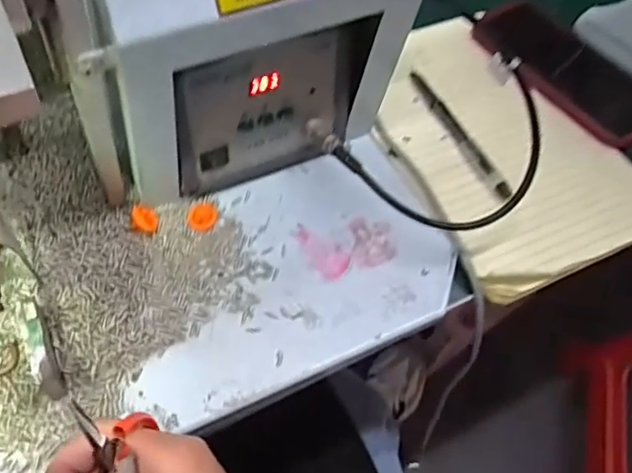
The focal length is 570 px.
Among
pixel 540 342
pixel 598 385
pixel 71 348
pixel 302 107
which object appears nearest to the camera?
pixel 71 348

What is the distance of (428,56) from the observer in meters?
0.516

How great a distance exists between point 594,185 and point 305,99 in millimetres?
239

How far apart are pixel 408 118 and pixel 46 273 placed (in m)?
0.305

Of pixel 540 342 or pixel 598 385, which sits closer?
pixel 598 385

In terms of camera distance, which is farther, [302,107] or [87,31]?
[302,107]

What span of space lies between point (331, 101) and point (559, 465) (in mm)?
931

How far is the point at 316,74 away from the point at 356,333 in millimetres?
173

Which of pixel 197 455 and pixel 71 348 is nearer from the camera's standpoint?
pixel 197 455

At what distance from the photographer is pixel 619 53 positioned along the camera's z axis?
1.775ft

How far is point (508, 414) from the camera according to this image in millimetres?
1222

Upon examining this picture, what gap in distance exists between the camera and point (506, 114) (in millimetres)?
468

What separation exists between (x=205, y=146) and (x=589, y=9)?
40.4cm

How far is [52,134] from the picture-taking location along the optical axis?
0.404 meters

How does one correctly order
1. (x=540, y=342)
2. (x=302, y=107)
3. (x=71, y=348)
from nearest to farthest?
(x=71, y=348), (x=302, y=107), (x=540, y=342)

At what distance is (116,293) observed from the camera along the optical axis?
1.156 ft

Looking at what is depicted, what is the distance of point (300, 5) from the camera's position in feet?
1.003

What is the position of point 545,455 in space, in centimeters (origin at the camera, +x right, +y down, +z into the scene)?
(40.2, 39.1, 111.6)

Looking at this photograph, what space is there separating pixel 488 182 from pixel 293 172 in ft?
0.481

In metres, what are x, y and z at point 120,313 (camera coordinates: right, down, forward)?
(-0.123, 0.048, 0.348)

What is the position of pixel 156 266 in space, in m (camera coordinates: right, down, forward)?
(-0.107, 0.020, 0.371)

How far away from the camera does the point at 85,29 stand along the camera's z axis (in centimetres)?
25.4

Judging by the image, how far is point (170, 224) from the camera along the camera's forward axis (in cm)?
38.9
